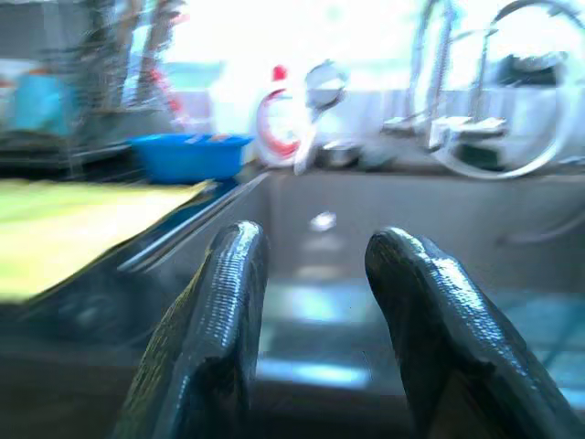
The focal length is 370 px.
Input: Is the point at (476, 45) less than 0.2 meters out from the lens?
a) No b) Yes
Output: a
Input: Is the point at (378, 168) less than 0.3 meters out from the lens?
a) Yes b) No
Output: b
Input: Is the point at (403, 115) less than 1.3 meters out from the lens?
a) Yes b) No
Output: a
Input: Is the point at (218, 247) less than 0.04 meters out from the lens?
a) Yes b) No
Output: b
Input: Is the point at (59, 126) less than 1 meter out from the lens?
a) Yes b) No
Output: a
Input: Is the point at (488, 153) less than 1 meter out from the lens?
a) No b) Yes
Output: b
